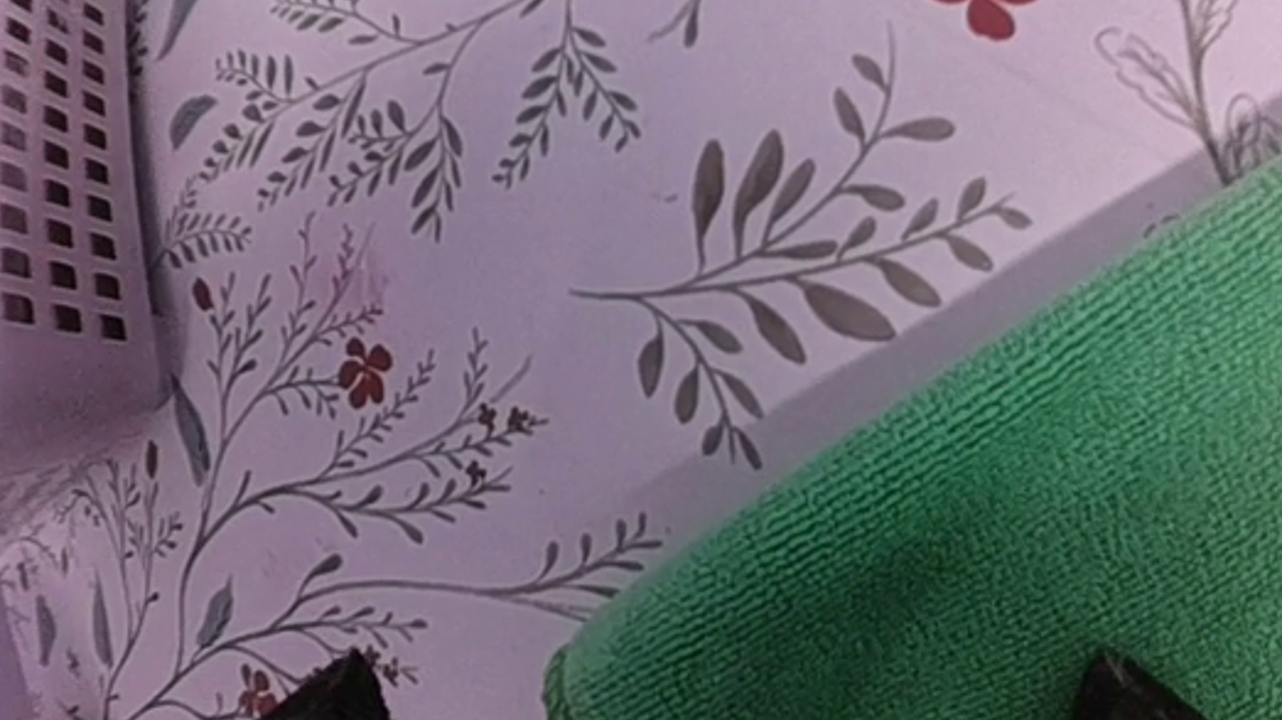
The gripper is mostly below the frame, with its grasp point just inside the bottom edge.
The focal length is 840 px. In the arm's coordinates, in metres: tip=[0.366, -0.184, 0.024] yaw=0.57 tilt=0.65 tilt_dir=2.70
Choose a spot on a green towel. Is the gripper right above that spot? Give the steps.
Green towel: pixel (1236, 470)
Spot straight below the gripper: (749, 700)
Gap right in the picture ~ 0.060 m
Gap up in the picture ~ 0.029 m
Picture right, in the arm's axes = (cos(yaw), sin(yaw)) = (cos(0.57), sin(0.57)) = (0.842, 0.540)
Picture up, in the arm's axes = (-sin(yaw), cos(yaw)) = (-0.540, 0.842)
Move = gap right * picture right + gap up * picture up = 0.060 * (0.842, 0.540) + 0.029 * (-0.540, 0.842) = (0.035, 0.057) m
New position = tip + move = (0.366, -0.184) + (0.035, 0.057) = (0.401, -0.127) m
Distance to move = sqrt(0.035**2 + 0.057**2) = 0.067 m
Lined up (within 0.02 m)? 0.067 >= 0.02, so no
